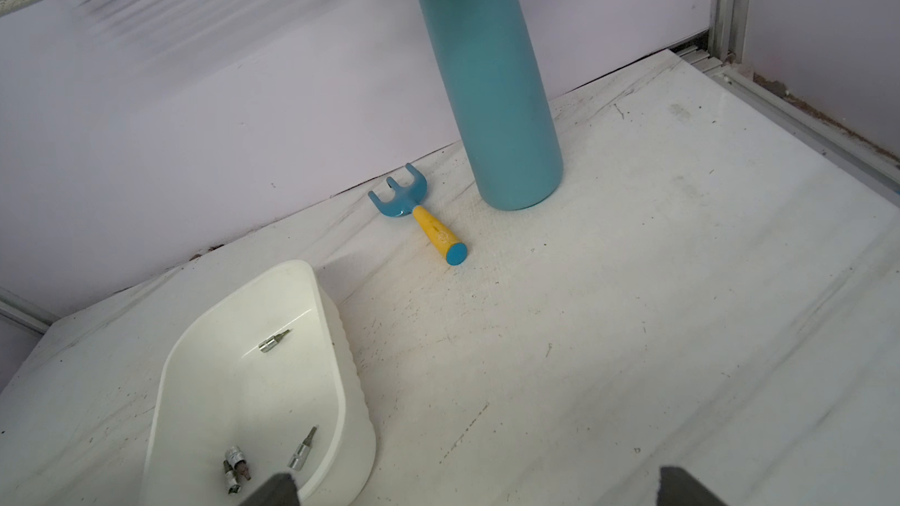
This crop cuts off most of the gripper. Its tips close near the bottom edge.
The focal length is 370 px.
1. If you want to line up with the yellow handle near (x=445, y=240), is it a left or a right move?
left
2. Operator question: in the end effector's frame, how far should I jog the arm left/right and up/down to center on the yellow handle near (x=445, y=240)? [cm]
3.3 cm to the left and 5.3 cm down
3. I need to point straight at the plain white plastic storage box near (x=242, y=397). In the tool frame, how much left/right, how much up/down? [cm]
24.2 cm to the left and 18.7 cm down
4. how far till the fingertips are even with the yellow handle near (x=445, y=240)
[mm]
301 mm
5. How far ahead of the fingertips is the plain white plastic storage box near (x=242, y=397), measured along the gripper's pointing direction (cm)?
22.8 cm
